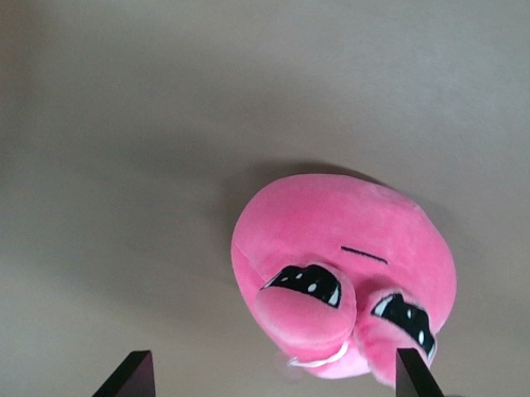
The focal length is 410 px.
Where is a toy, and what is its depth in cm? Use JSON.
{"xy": [345, 271], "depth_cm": 26.9}
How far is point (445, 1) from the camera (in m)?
0.33
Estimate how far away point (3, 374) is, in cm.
49.9
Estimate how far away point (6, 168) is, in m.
0.41
